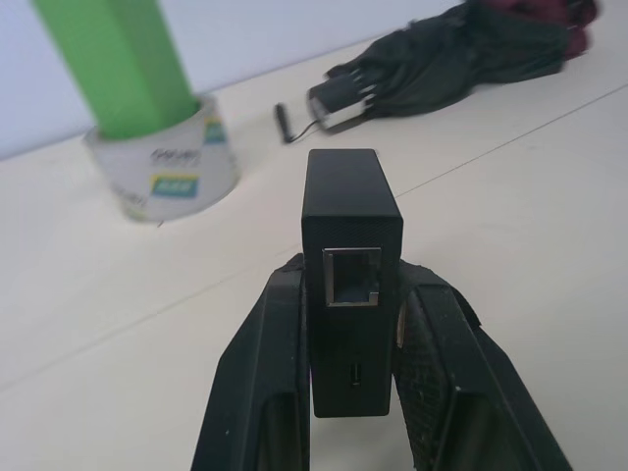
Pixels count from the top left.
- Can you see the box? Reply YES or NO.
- YES
